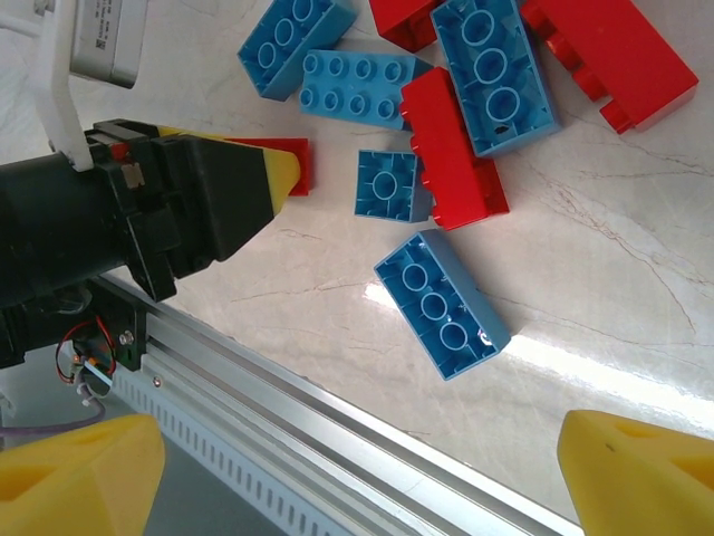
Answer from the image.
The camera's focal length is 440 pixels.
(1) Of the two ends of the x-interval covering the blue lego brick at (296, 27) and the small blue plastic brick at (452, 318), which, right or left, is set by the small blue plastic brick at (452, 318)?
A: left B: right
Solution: B
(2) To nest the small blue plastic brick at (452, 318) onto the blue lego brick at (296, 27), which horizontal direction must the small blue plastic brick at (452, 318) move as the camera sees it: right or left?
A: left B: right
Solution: A
